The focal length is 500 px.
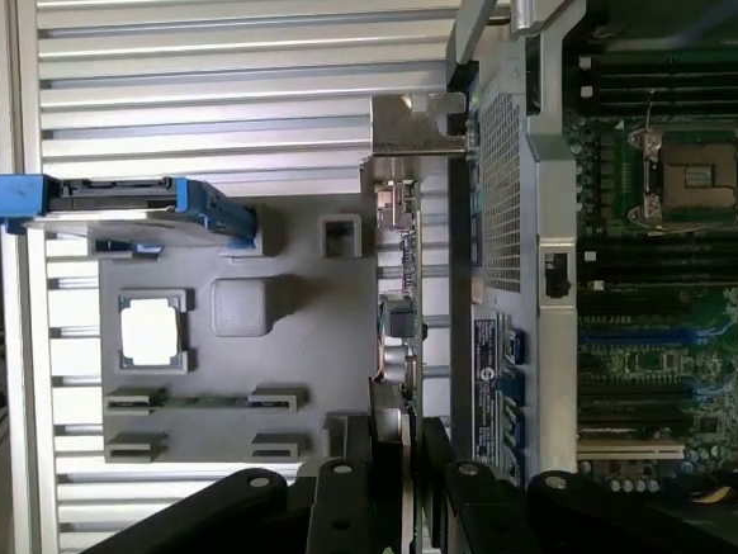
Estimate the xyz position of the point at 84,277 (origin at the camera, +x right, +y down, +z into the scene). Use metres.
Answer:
(-0.229, 0.000, 0.393)

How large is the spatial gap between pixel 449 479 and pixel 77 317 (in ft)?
1.25

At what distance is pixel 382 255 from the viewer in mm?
391

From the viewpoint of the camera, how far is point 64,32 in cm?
39.5

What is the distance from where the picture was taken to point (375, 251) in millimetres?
390

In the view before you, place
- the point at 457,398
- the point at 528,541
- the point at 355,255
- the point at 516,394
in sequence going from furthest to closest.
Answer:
1. the point at 457,398
2. the point at 355,255
3. the point at 516,394
4. the point at 528,541

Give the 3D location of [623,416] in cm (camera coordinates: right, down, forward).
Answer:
(18.6, 10.2, 36.8)

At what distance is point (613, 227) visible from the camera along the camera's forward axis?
14.41 inches

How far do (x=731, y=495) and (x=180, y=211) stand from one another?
387 mm

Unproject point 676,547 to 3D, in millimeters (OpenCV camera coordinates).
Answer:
(49, 43, 80)

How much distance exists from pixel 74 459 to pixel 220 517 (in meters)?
0.39

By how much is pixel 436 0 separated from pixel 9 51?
342 mm

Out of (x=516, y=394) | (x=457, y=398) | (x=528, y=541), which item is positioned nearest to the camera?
(x=528, y=541)

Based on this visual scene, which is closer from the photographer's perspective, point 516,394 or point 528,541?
point 528,541

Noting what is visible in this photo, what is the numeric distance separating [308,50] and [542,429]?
1.056ft

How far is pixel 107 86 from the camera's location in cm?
39.3

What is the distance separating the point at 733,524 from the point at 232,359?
0.37 m

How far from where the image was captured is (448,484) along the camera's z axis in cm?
10.1

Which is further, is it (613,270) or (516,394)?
(613,270)

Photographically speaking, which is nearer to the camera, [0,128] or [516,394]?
[516,394]

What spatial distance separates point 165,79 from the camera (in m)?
0.39

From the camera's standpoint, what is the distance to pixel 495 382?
1.220ft

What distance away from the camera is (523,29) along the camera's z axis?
227mm
